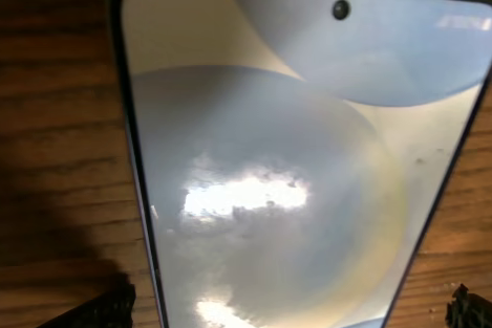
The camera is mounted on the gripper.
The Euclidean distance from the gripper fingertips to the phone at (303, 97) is 6 cm.
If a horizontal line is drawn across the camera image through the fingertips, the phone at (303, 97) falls above it.
